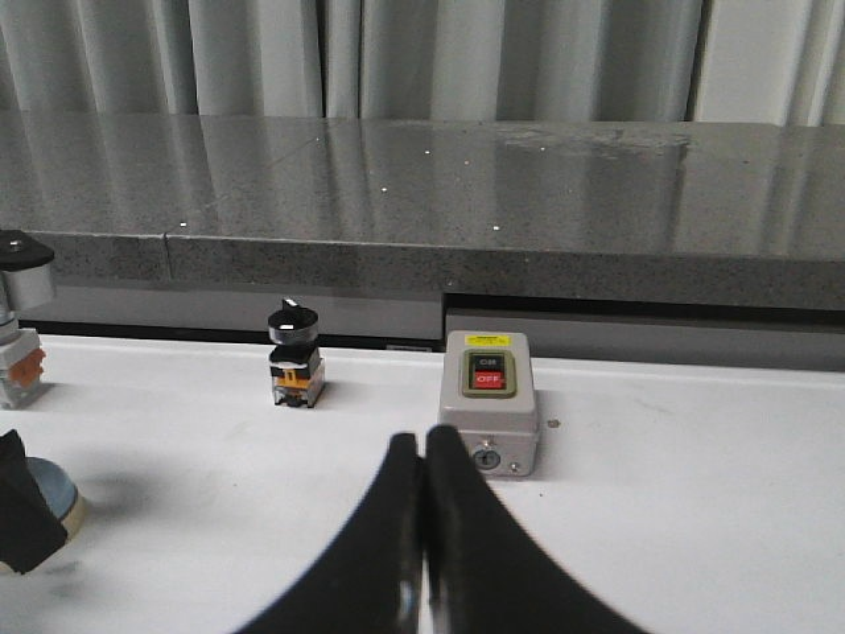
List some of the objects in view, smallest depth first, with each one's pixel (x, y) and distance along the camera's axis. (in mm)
gray switch box: [487, 394]; 387 mm
black plastic part: [299, 317]; 452 mm

